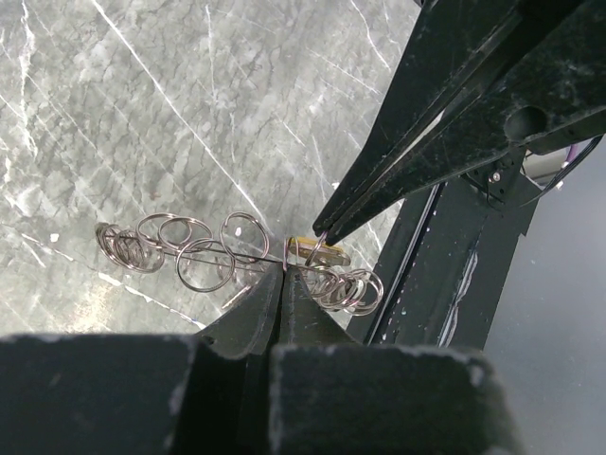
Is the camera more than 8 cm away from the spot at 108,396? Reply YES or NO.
NO.
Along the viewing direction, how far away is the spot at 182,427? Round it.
3 cm.
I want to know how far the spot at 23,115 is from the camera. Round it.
29 cm.
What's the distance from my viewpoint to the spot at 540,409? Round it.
41 cm.
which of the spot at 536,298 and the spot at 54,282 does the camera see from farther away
The spot at 536,298.
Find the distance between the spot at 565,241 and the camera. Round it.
45 cm.
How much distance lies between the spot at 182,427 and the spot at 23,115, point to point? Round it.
34 cm.
